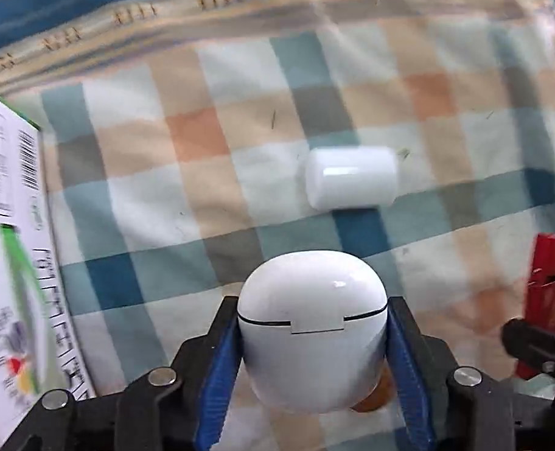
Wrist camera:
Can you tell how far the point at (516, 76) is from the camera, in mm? 217 millimeters.
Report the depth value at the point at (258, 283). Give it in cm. 10.0 centimeters.
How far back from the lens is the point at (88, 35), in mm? 206 millimeters.
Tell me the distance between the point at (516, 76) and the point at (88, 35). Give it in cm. 30.5 centimeters.
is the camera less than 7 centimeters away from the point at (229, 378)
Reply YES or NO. NO.
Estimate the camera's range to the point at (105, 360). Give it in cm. 20.4 centimeters.
